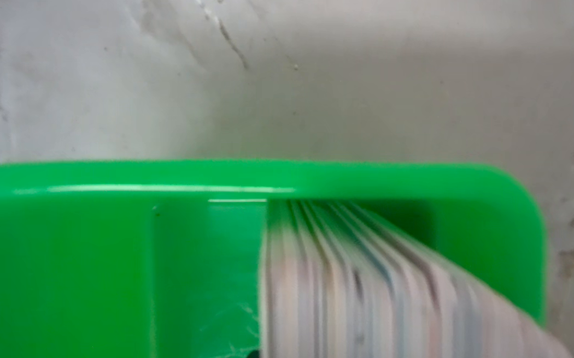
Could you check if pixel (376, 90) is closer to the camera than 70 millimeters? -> no
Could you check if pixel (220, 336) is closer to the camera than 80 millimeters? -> no
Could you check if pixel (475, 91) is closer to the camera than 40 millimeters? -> no
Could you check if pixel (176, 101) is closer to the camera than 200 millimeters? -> yes
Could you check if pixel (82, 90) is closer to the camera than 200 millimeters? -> yes
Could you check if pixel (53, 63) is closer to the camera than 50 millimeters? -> no
